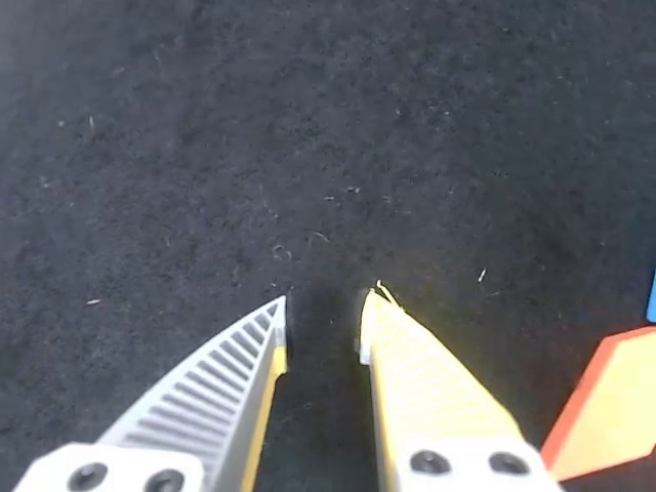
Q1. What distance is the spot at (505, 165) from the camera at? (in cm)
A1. approx. 14.5 centimetres

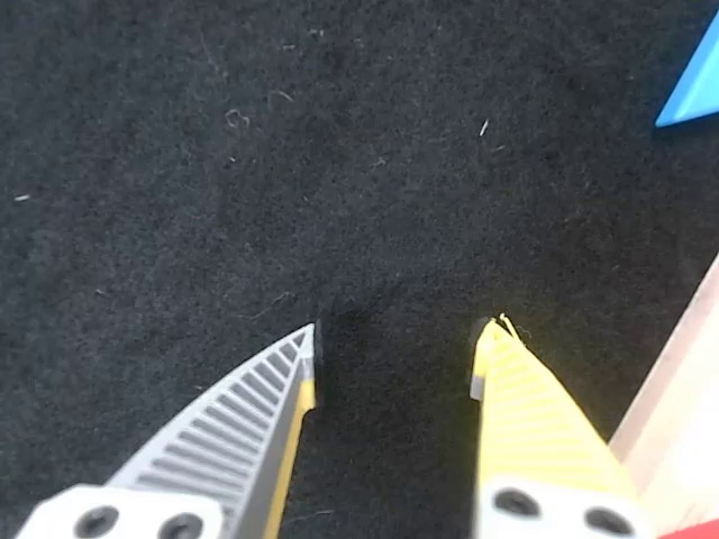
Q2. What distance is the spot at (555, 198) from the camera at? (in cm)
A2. approx. 13.1 centimetres

